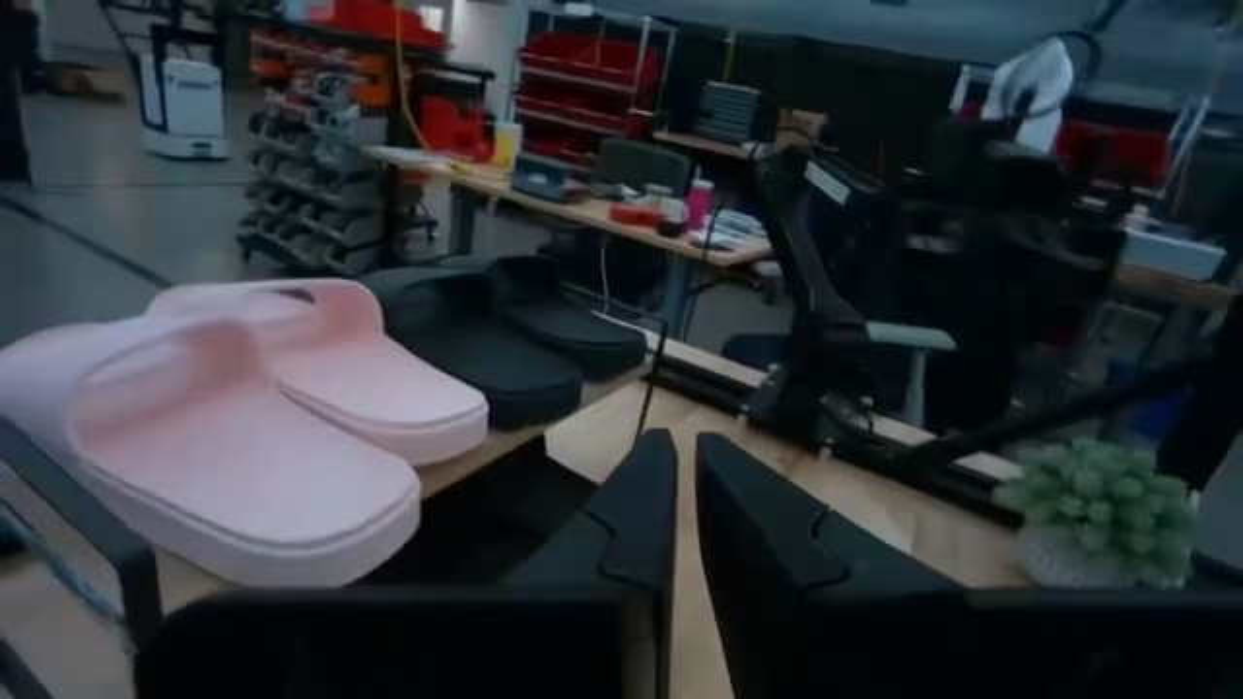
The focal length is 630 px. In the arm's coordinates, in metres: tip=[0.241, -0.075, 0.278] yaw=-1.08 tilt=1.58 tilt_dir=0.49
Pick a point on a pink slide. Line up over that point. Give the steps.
Pink slide: at (235, 478)
Going straight down, the gripper lands: below the image
Gap right in the image: about -0.145 m
Gap up in the image: about 0.129 m
Image right, in the arm's axes = (cos(yaw), sin(yaw)) = (cos(-1.08), sin(-1.08)) = (0.471, -0.882)
Image up, in the arm's axes = (-sin(yaw), cos(yaw)) = (0.882, 0.471)
Move = gap right * image right + gap up * image up = -0.145 * (0.471, -0.882) + 0.129 * (0.882, 0.471) = (0.045, 0.189) m
Goal = tip + move = (0.241, -0.075) + (0.045, 0.189) = (0.286, 0.114) m
Length of the move = sqrt(0.045^2 + 0.189^2) = 0.194 m
Lined up to begin with (within 0.02 m)? 0.194 >= 0.02, so no
